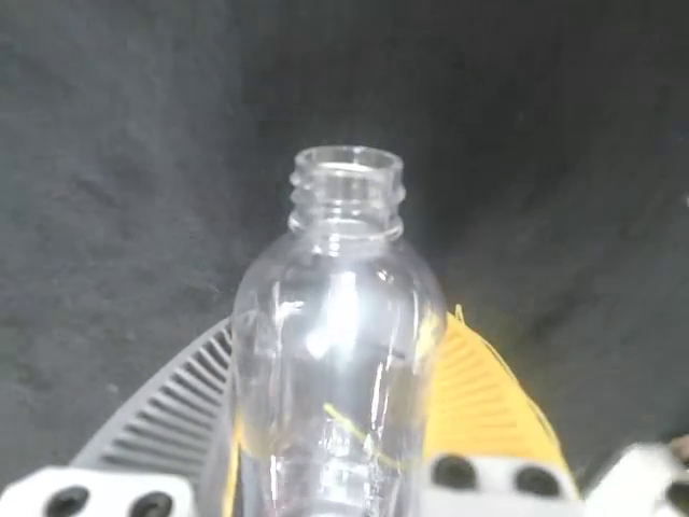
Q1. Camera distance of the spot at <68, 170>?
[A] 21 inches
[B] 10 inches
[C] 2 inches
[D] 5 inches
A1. [D]

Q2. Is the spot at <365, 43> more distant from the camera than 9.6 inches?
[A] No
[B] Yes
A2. [A]

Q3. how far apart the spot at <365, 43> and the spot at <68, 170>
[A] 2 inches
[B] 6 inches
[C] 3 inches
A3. [C]

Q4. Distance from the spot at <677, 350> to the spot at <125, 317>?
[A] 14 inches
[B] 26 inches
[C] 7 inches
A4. [C]

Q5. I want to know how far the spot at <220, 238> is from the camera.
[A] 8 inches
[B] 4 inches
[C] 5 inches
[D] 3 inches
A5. [C]

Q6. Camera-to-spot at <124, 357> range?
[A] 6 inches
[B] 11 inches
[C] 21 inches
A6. [A]

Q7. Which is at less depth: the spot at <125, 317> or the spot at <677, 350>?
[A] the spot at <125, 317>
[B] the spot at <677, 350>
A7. [A]

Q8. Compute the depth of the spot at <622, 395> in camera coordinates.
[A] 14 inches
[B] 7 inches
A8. [B]

